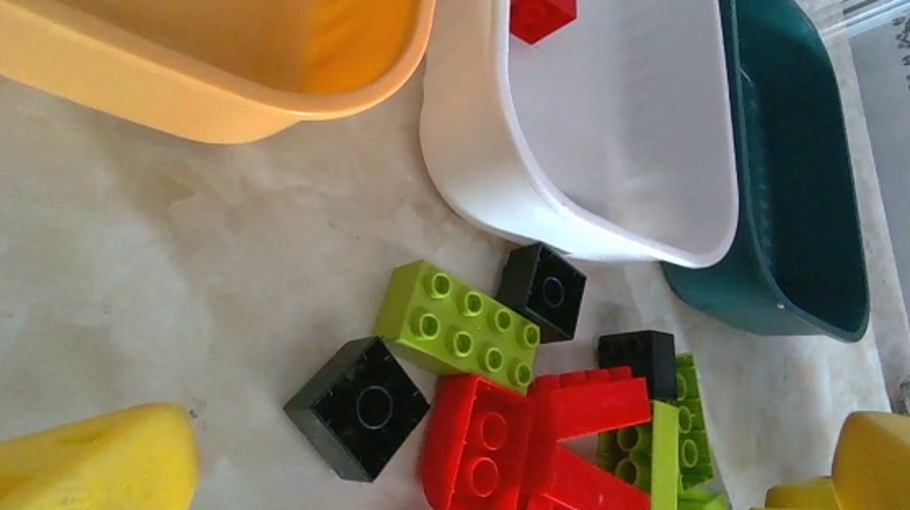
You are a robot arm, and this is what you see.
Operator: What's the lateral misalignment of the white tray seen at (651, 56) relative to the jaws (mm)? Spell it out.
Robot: Seventy-nine millimetres right.
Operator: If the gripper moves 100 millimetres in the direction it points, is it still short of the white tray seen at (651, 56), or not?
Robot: Yep.
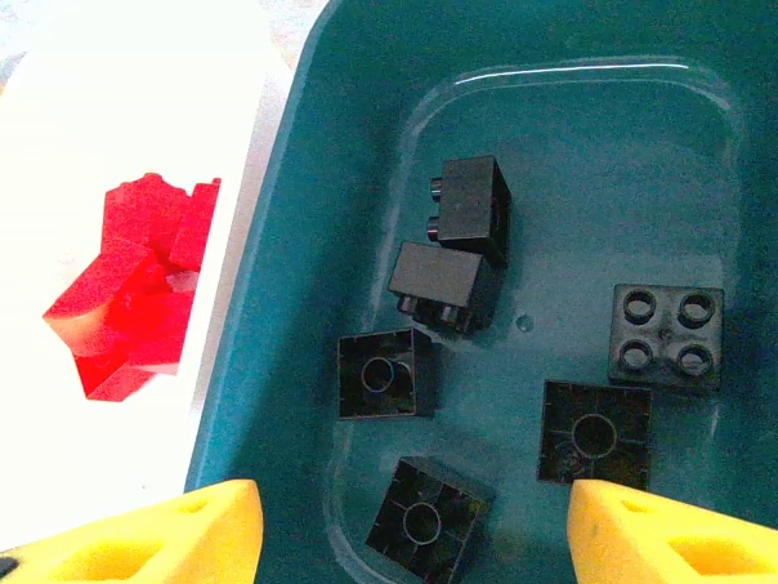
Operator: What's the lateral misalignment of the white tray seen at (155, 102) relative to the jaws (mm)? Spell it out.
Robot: One hundred forty-seven millimetres left.
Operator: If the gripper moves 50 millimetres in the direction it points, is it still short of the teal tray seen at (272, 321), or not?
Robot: Yep.
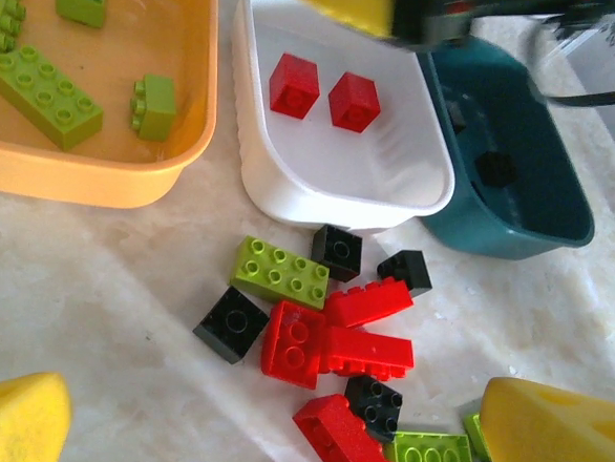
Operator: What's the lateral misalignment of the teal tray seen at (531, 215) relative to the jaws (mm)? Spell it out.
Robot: Two hundred sixty-five millimetres right.
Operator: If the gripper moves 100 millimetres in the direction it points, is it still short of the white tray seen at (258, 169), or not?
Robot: Yep.
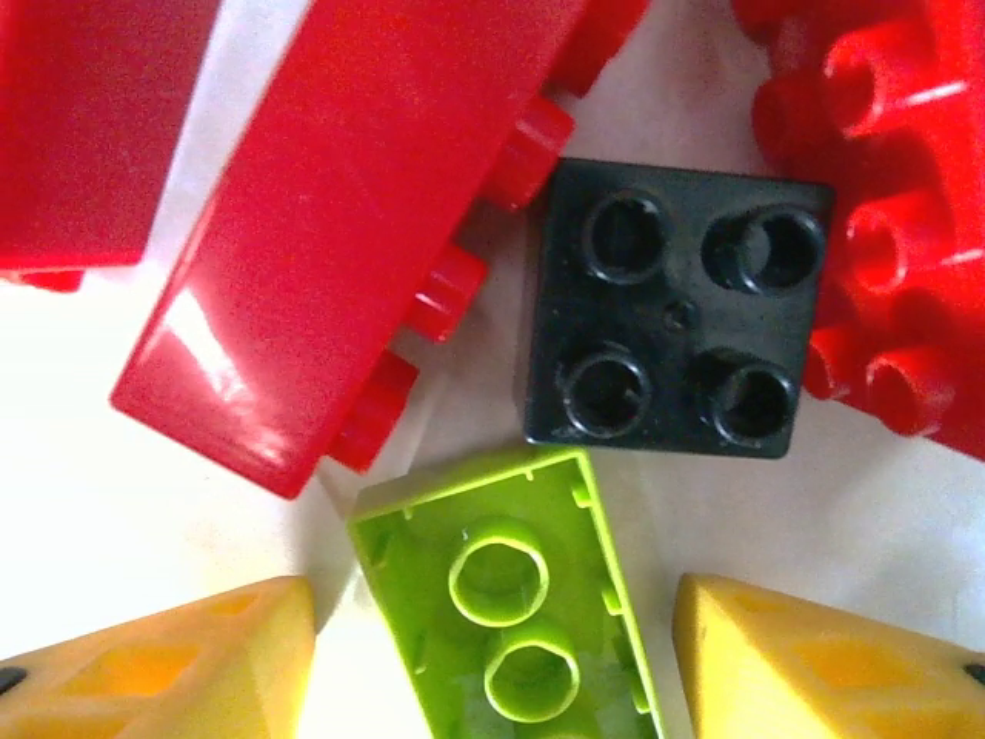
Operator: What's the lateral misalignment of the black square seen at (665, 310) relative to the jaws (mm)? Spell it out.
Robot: Eighteen millimetres right.
